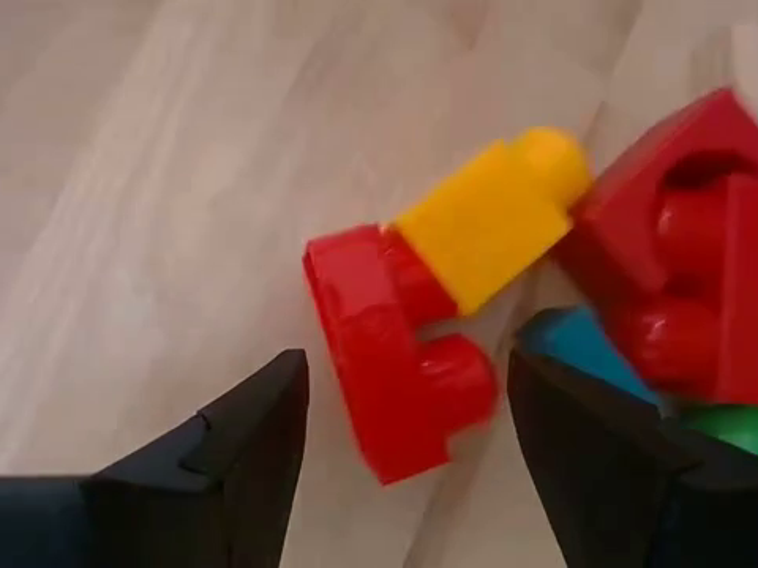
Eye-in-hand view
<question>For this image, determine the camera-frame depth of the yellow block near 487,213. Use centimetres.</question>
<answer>13 cm</answer>
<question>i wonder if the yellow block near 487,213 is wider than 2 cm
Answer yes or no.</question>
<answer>Yes</answer>
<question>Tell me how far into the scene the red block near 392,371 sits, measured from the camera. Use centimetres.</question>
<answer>13 cm</answer>
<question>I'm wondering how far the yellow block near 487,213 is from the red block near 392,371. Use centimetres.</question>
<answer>5 cm</answer>
